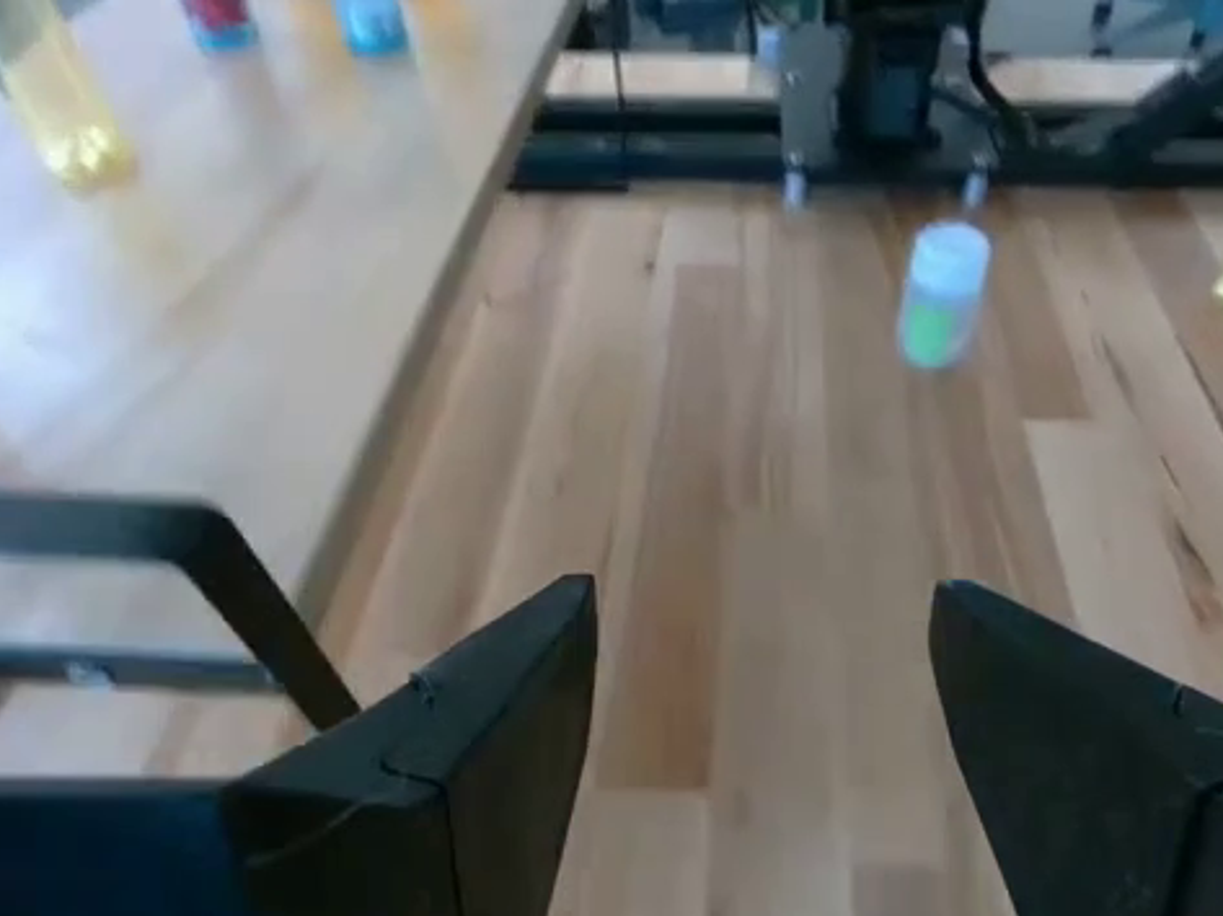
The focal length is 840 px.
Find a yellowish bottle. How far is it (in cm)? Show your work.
Position in the image: (34, 76)
Edges: (12, 103), (81, 58)
Apparent size = sqrt((81 - 12)^2 + (103 - 58)^2) = 82 px
True size: about 2.2 cm
Distance from the camera = focal length * true size / apparent size = 840 * 2.2 / 82 = 22.5 cm
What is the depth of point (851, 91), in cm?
47.9
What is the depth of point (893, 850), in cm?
25.2
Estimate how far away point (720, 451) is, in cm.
36.0
